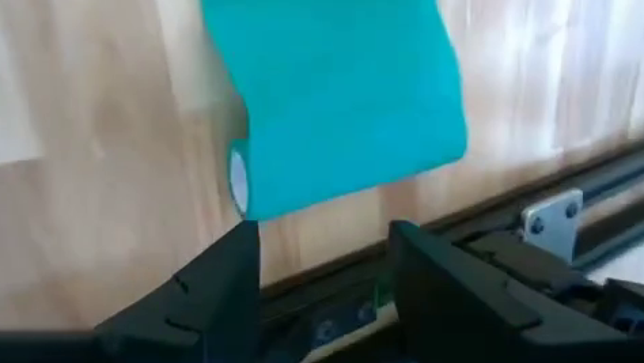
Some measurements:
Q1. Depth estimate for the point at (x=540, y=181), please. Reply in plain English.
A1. Around 28.2 cm.

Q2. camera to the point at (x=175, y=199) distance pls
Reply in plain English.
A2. Its depth is about 16.1 cm.

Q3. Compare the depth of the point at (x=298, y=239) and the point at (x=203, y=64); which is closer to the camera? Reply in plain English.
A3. The closer one is the point at (x=203, y=64).

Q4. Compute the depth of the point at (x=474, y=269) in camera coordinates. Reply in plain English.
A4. Somewhere near 7.8 cm.

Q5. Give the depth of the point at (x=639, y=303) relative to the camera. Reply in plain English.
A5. 17.6 cm.

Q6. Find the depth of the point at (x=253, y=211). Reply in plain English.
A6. About 14.8 cm.

